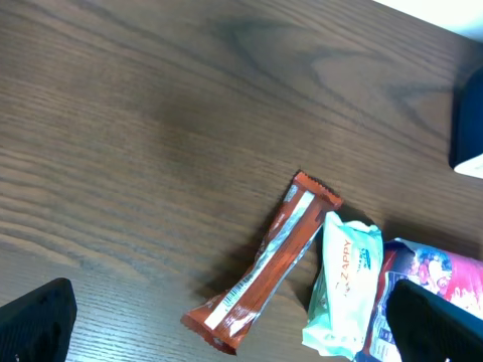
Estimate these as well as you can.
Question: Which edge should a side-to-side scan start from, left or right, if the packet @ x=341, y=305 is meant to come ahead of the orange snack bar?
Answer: Right.

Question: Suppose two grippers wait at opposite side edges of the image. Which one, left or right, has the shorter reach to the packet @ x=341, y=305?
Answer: Right.

